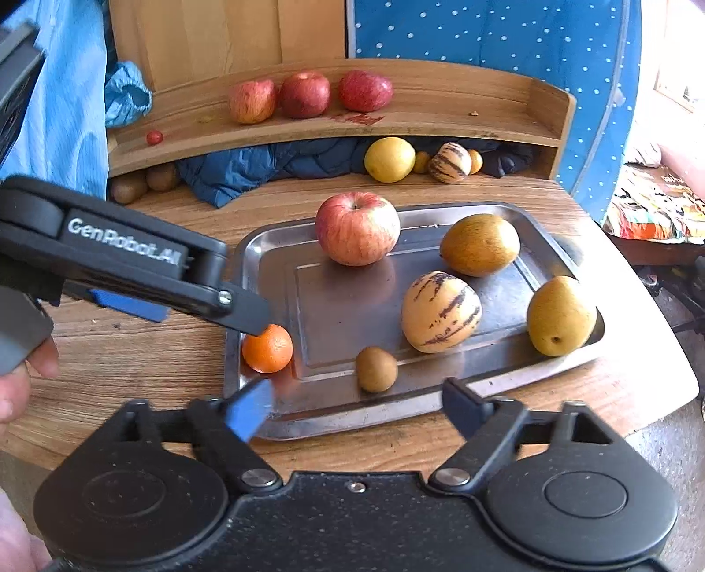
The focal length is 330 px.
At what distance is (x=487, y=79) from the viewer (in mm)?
378

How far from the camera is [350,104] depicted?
1.186 feet

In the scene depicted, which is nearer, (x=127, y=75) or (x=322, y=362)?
(x=322, y=362)

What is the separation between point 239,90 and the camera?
323 millimetres

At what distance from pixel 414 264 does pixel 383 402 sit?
132mm

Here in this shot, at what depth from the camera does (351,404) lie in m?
0.201

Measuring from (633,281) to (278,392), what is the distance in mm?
368

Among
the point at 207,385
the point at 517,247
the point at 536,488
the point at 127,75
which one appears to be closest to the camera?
the point at 536,488

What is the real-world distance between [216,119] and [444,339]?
43.3cm

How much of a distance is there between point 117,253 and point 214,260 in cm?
2.7

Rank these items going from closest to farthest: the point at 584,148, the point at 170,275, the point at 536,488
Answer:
the point at 536,488 → the point at 170,275 → the point at 584,148

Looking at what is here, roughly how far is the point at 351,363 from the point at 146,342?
0.170 meters

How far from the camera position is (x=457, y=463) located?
0.062 meters

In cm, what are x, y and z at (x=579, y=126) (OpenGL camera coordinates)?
(37.3, 29.7, -39.6)

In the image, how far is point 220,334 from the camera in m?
0.236

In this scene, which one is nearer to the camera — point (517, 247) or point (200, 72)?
point (517, 247)

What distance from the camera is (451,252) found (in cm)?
25.2

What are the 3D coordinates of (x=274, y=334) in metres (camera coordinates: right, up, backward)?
(-0.052, -0.019, -0.205)

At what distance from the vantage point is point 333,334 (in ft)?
0.778

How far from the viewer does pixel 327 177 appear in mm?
389

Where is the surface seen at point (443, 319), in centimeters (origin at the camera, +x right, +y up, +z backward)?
(5.2, -0.9, -19.2)

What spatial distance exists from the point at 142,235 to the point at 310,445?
15.5cm
